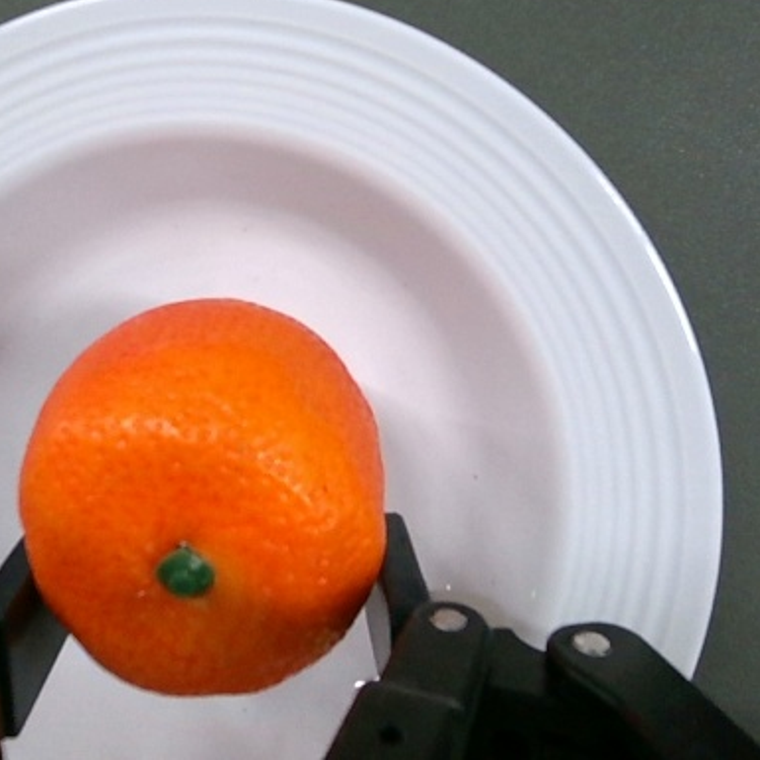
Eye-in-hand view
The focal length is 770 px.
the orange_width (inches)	2.4
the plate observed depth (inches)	6.3
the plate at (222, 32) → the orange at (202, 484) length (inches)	3.7
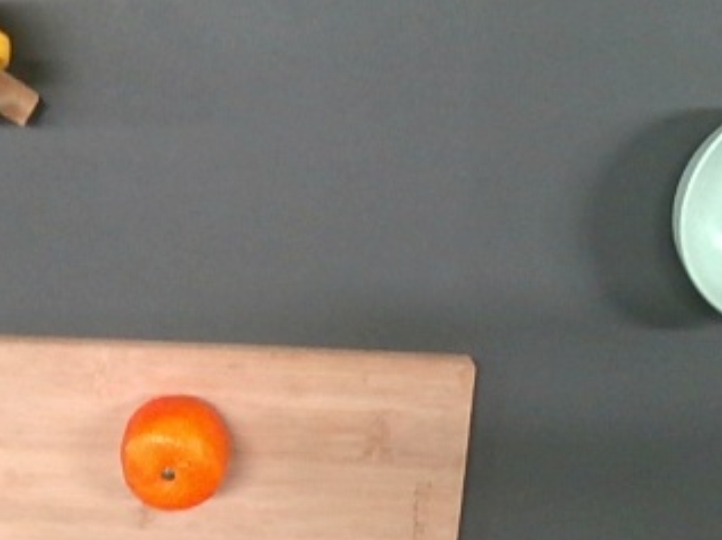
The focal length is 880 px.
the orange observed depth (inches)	20.7
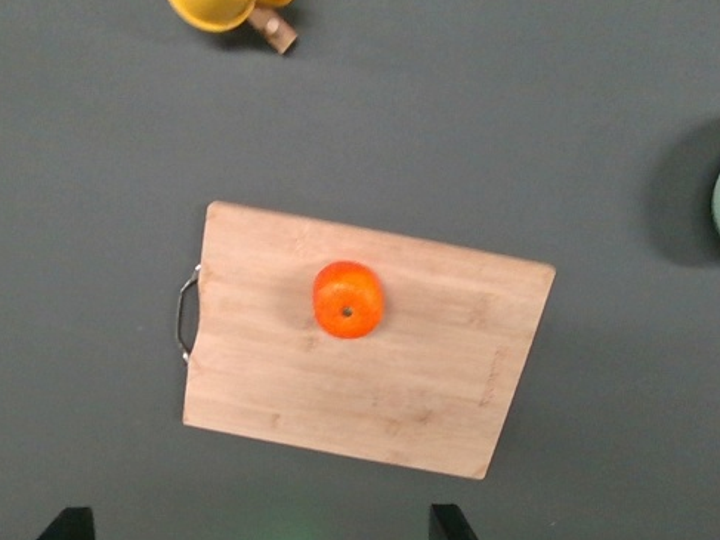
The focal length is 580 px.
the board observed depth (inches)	22.9
